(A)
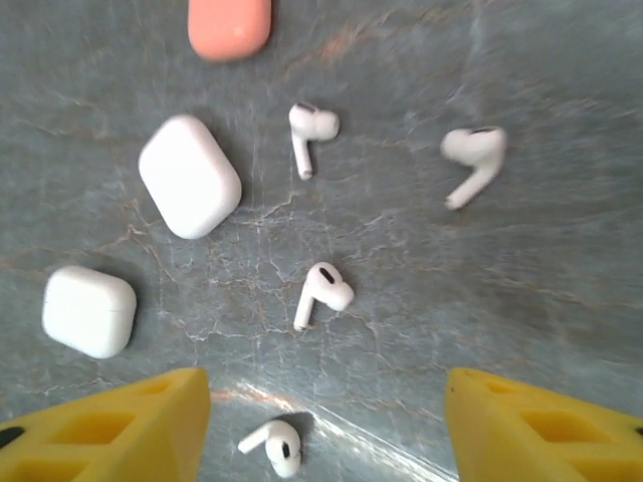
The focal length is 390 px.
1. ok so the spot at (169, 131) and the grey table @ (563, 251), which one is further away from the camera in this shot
The spot at (169, 131)
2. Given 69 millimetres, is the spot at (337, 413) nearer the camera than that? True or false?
False
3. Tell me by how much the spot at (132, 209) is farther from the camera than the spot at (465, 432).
Approximately 145 millimetres
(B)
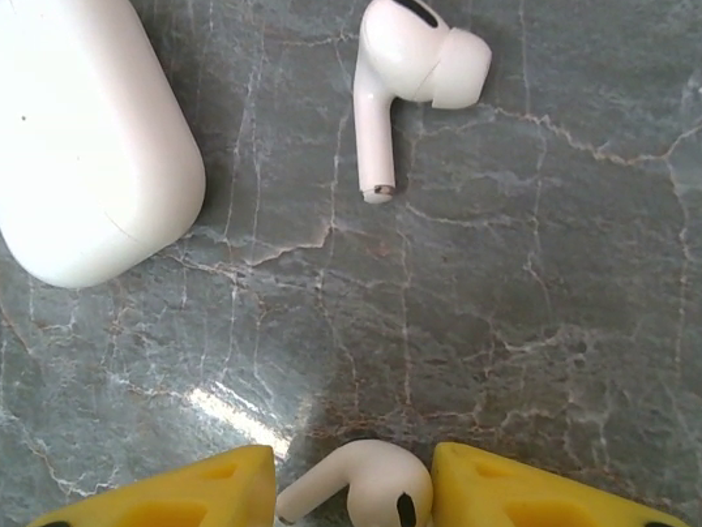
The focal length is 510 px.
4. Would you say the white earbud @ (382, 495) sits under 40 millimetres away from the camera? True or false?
False
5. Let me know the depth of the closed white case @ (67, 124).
Approximately 93 millimetres
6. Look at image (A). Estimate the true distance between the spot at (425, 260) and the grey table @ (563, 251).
Approximately 49 millimetres
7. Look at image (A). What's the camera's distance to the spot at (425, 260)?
Approximately 160 millimetres
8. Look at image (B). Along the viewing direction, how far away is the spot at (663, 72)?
Approximately 80 millimetres
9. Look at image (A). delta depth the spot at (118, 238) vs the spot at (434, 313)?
Approximately 72 millimetres
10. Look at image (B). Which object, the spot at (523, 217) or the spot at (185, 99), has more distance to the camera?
The spot at (185, 99)
